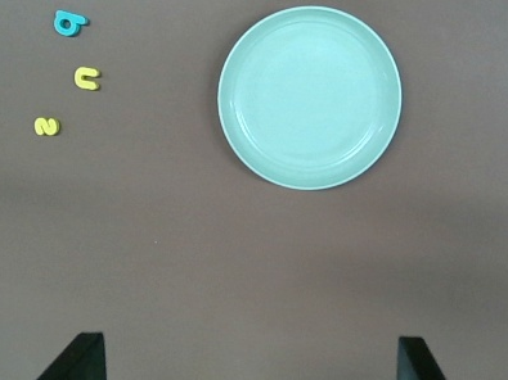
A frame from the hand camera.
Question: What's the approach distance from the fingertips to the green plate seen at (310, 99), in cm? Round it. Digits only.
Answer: 41

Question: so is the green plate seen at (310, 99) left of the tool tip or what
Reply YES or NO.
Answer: NO.

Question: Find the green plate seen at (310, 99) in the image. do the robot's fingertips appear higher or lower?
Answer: Lower.

